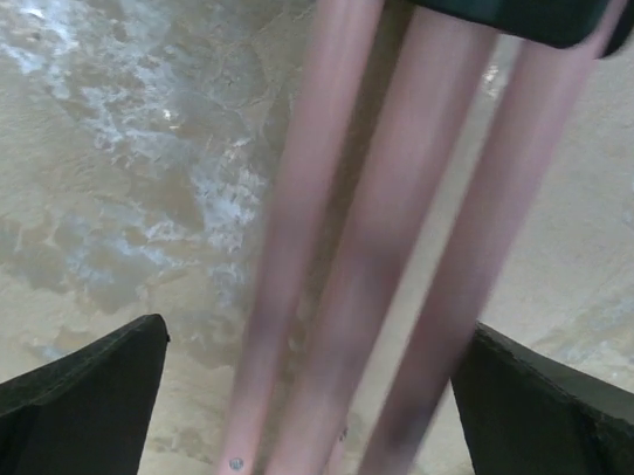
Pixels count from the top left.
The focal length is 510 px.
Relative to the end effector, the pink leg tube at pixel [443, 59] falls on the right.
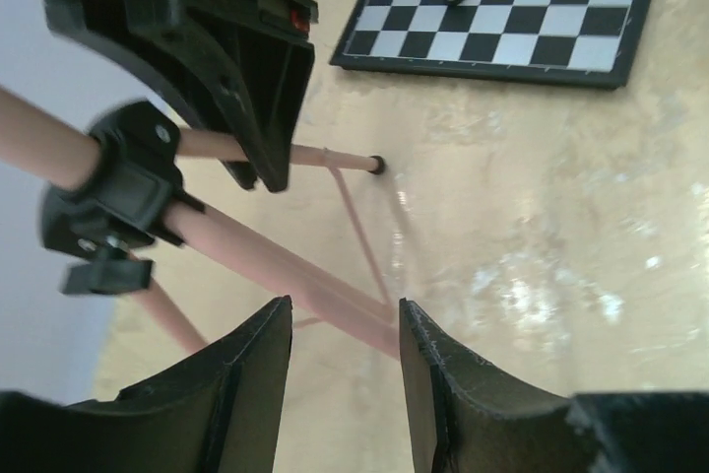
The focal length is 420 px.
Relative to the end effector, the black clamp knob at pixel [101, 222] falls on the left.
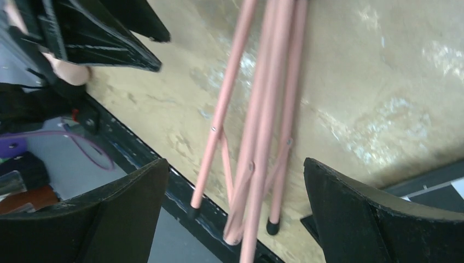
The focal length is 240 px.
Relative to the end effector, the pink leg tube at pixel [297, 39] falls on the right.
